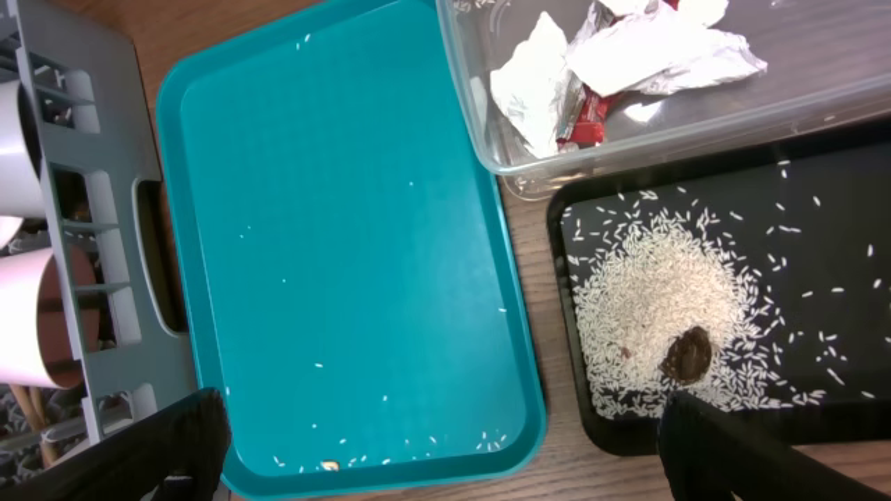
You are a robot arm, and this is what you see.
How far ahead of your fingertips is the teal tray seen at <364, 343>, counting only the way the gripper faces? Report lengths in centimeters.

24.5 cm along the approach axis.

Forward distance along the gripper's axis, fingertips to the small cup seen at <25, 164>? Report lengths in centimeters.

Close to 26.4 cm.

Am I to the right of the small cup seen at <25, 164>, meaning I should slide left?

yes

Do you need to move left to be aligned with the black tray seen at <840, 167>?

no

Does the teal tray seen at <364, 343> appear on the left or right relative to the tool tip?

Pretty sure it's left.

